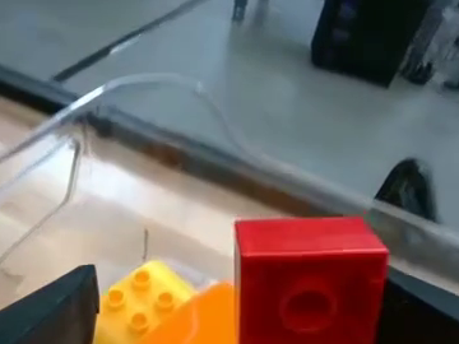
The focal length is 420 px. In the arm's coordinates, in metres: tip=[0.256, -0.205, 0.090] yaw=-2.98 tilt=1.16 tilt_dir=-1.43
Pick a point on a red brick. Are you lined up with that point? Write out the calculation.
Red brick: at (310, 293)
Where the gripper would land, going straight down: (238, 285)
Gap right in the image ≈ 0.012 m
Gap up in the image ≈ -0.015 m
Image right, in the arm's axes = (cos(yaw), sin(yaw)) = (cos(-2.98), sin(-2.98)) = (-0.987, -0.161)
Image up, in the arm's axes = (-sin(yaw), cos(yaw)) = (0.161, -0.987)
Move = gap right × image right + gap up × image up = 0.012 × (-0.987, -0.161) + (-0.015) × (0.161, -0.987) = (-0.014, 0.013) m
Goal = tip + move = (0.256, -0.205) + (-0.014, 0.013) = (0.242, -0.192) m
Distance to move = √((-0.014)² + 0.013²) = 0.019 m
Lined up (within 0.02 m)? 0.019 < 0.02, so yes
